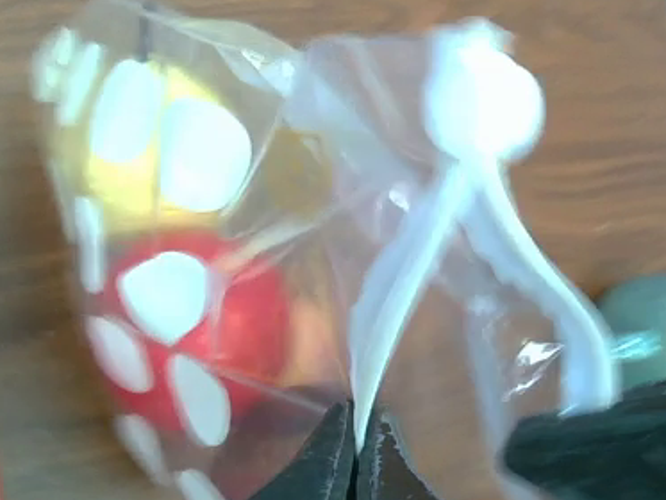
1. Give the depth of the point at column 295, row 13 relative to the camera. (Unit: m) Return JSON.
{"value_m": 0.434}
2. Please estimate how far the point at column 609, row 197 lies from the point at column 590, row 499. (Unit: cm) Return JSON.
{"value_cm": 45.4}
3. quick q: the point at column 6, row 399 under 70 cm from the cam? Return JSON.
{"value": true}
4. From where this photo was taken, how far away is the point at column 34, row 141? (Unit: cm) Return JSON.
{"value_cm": 35.4}
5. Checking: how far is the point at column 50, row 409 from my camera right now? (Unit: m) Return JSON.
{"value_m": 0.344}
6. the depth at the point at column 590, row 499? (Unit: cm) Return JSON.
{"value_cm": 16.7}
